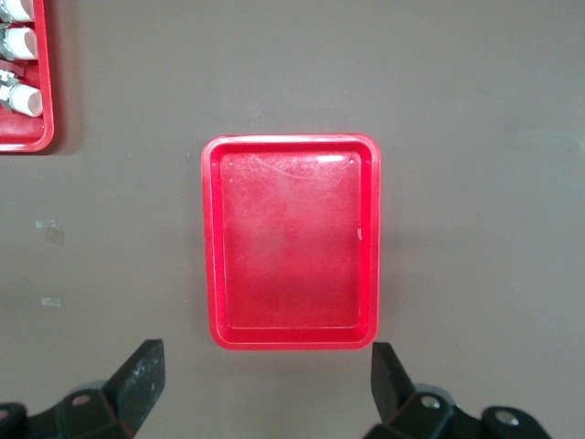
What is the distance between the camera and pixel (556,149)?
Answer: 54.3 centimetres
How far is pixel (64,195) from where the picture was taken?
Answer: 56.6 centimetres
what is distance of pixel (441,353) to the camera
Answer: 58.7 centimetres
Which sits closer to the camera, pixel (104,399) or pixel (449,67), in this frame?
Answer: pixel (104,399)
